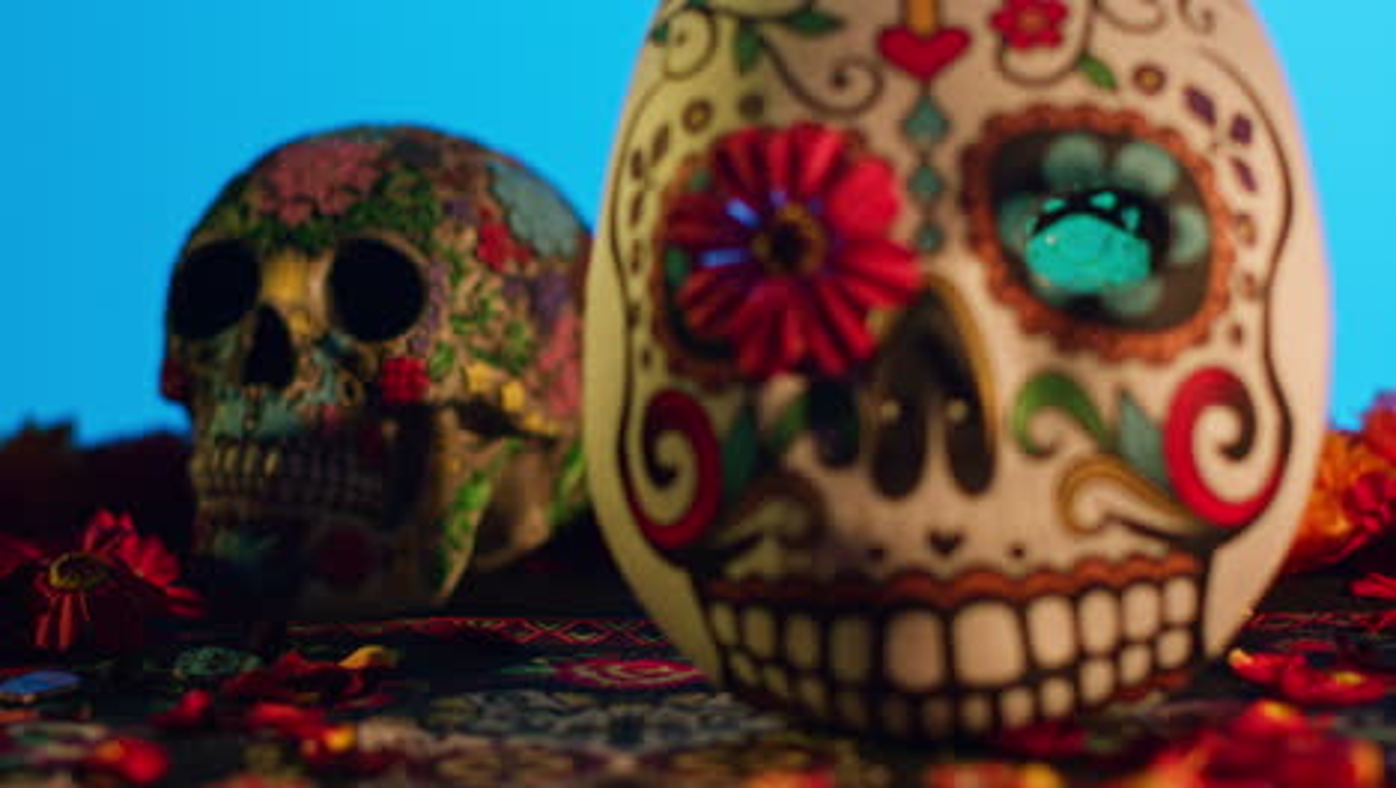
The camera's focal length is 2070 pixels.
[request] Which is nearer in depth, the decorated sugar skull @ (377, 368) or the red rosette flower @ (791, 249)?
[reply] red rosette flower
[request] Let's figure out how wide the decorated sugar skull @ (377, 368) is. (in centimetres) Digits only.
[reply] 10.8
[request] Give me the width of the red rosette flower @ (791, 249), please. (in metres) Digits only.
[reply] 0.044
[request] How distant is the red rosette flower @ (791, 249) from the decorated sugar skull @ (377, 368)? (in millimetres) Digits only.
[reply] 189
